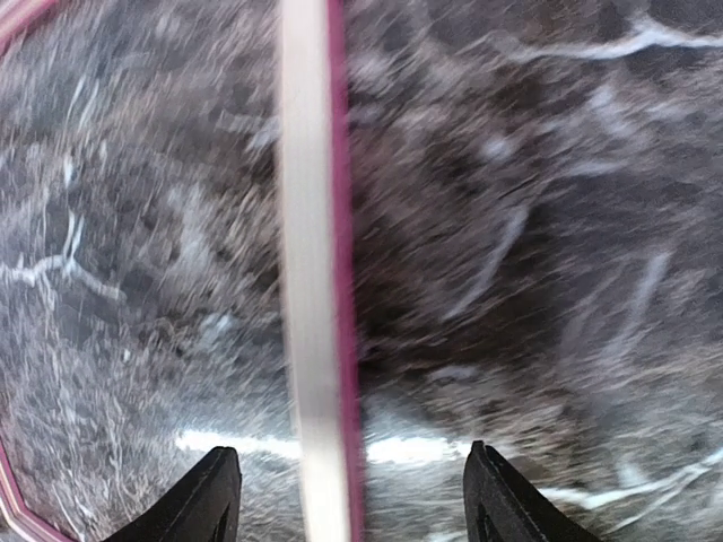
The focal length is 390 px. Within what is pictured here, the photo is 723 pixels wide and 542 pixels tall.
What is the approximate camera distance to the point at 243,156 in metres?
0.13

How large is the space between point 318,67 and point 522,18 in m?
0.07

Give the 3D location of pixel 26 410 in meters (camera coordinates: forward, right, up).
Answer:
(0.190, -0.224, -0.096)

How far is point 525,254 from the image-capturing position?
112mm

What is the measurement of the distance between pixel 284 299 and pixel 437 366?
0.186ft

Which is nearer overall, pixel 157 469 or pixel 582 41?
pixel 582 41

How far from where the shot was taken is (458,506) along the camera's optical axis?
0.12m

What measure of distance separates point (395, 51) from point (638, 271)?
109 millimetres

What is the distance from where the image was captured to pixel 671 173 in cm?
9.6

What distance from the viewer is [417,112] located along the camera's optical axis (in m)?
0.12

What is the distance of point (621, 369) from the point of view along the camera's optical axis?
10.6cm

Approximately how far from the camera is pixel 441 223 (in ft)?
0.39

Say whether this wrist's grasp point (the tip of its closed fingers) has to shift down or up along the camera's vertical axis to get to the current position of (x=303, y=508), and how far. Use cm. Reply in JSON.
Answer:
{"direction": "down", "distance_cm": 4.6}

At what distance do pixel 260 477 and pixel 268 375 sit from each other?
0.05 metres

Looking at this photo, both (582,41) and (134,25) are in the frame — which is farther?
(134,25)

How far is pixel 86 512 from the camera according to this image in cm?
18.4

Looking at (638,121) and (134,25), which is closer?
(638,121)

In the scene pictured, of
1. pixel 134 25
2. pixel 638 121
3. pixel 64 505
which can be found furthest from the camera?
pixel 64 505

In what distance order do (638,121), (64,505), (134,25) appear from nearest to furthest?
(638,121) < (134,25) < (64,505)

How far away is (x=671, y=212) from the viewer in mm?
98

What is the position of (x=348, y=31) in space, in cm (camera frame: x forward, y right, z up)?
(11.9, -0.1, 8.5)

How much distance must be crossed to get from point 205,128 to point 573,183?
13.3 centimetres

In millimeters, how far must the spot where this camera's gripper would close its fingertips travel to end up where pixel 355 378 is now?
38

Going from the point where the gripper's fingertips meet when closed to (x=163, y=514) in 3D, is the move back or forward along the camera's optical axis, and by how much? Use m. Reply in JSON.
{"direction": "back", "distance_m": 0.034}

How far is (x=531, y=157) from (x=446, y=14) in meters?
0.06

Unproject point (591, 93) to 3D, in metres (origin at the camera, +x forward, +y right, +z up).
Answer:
(0.101, 0.079, 0.059)

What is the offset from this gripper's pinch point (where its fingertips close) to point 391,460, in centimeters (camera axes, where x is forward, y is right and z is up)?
(3.4, 1.4, -1.6)
